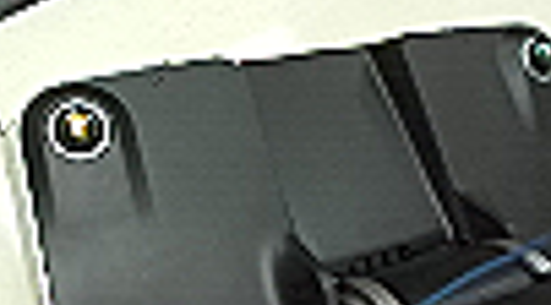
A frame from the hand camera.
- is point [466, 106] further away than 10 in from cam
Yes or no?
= Yes
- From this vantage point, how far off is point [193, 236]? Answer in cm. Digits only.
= 41.9
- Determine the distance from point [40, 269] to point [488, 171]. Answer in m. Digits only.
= 0.458
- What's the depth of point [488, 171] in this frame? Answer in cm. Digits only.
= 55.7
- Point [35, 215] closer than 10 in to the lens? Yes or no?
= No
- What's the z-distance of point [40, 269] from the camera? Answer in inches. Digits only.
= 14.7
